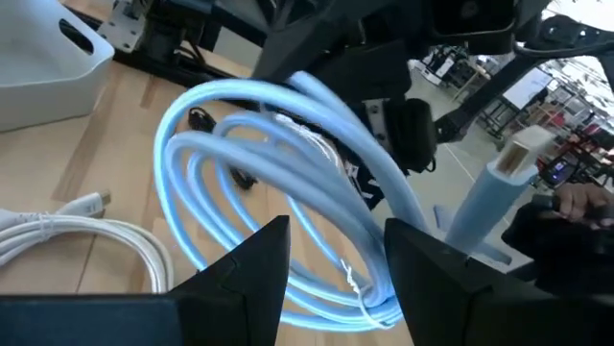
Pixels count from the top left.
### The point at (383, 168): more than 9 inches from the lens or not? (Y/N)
N

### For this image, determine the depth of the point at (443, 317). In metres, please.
approximately 0.068 metres

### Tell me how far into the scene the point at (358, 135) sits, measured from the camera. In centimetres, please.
approximately 10.1 centimetres

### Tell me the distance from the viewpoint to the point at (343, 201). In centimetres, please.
approximately 10.2 centimetres

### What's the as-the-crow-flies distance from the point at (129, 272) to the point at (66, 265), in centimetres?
approximately 4.5 centimetres

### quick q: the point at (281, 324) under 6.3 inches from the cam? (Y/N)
N

